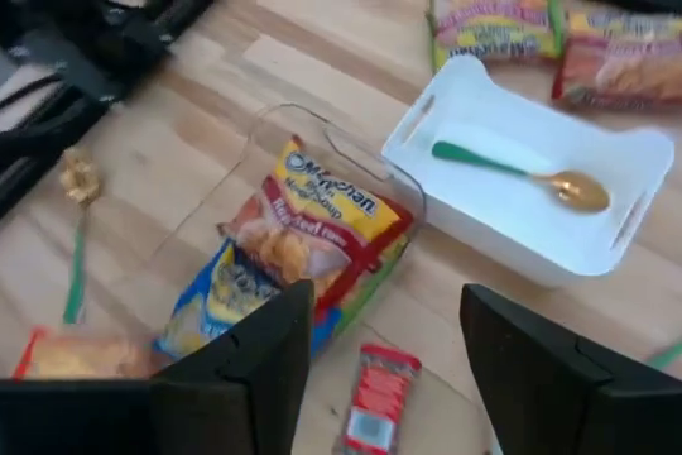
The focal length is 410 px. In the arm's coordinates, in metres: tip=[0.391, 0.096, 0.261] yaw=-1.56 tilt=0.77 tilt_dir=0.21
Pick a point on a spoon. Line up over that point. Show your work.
Spoon: at (582, 194)
Spot straight below the gripper: (420, 363)
Offset right in the picture ≈ 0.155 m
Offset up in the picture ≈ 0.148 m
Picture right, in the arm's axes = (cos(yaw), sin(yaw)) = (cos(-1.56), sin(-1.56)) = (0.011, -1.000)
Picture up, in the arm's axes = (-sin(yaw), cos(yaw)) = (1.000, 0.011)
Move = offset right · picture right + offset up · picture up = 0.155 · (0.011, -1.000) + 0.148 · (1.000, 0.011) = (0.150, -0.153) m
Target = tip + move = (0.391, 0.096) + (0.150, -0.153) = (0.541, -0.057) m
Length of the move = √(0.150² + (-0.153)²) = 0.214 m
Lined up already (within 0.02 m)? 0.214 ≥ 0.02, so no
